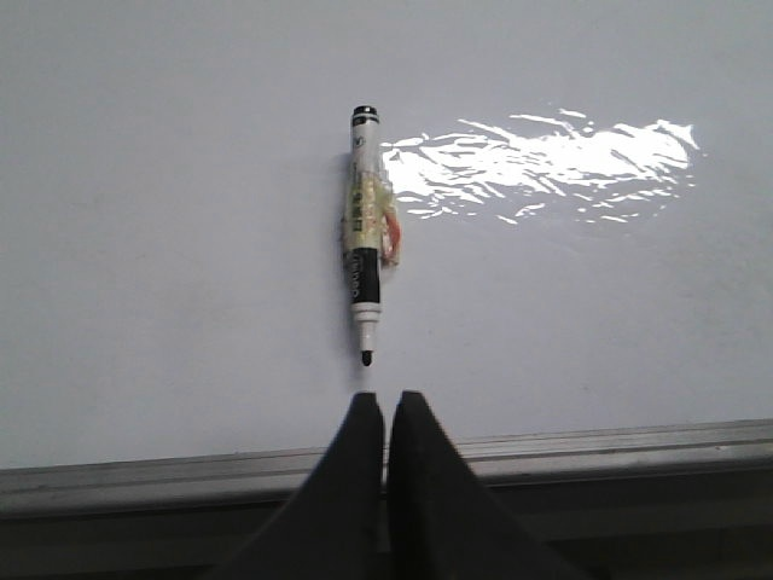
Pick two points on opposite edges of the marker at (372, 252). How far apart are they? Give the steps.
Physical size ≈ 12.9 cm
Edge pixels: (372, 106), (372, 355)
Size in pixels = 355 − 106 = 249 px
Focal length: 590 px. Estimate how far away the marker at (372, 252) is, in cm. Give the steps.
Depth = focal length × physical size ÷ size in pixels = 590 × 12.9 ÷ 249 = 30.6 cm
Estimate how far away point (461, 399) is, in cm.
29.4
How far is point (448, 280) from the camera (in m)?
0.314
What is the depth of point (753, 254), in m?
0.327
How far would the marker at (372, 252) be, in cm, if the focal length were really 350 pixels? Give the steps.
Depth = focal length × physical size ÷ size in pixels = 350 × 12.9 ÷ 249 = 18.1 cm
